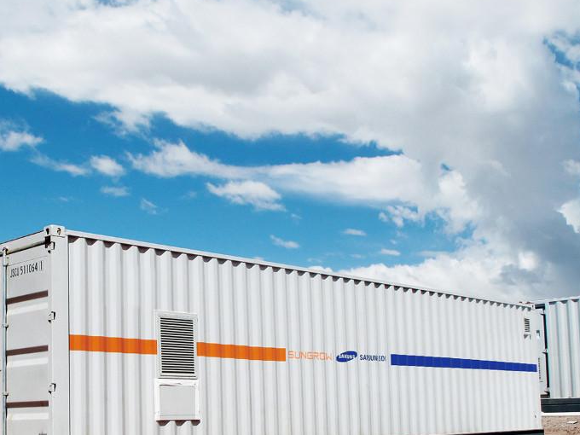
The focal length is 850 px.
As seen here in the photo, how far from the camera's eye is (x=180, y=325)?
46.5 feet

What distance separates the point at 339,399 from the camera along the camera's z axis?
55.4ft

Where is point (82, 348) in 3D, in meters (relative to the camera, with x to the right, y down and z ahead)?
(-3.11, 1.96, 12.73)

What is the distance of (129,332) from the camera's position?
1339cm

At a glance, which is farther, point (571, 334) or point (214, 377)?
point (571, 334)

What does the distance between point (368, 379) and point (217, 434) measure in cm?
431

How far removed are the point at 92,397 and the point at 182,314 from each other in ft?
7.17

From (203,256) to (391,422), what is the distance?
6086 millimetres

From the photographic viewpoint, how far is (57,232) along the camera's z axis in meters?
12.8

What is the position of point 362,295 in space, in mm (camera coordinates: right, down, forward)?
(1537, 1652, 17926)

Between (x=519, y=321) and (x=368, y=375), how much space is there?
6824 mm

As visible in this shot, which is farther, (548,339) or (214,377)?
(548,339)

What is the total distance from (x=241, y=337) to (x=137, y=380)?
240cm

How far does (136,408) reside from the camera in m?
13.2

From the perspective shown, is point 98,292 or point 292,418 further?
point 292,418

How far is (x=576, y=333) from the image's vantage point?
89.3 ft

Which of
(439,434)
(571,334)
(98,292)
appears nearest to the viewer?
(98,292)

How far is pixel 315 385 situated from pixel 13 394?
5753 mm

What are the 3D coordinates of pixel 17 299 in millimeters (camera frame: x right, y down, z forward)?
(-4303, 1307, 13493)

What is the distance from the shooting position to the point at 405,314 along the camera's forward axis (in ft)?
61.9

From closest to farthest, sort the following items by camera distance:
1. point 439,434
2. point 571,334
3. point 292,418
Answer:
point 292,418 → point 439,434 → point 571,334

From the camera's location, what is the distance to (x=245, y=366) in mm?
15103

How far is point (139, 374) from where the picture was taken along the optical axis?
13.4m
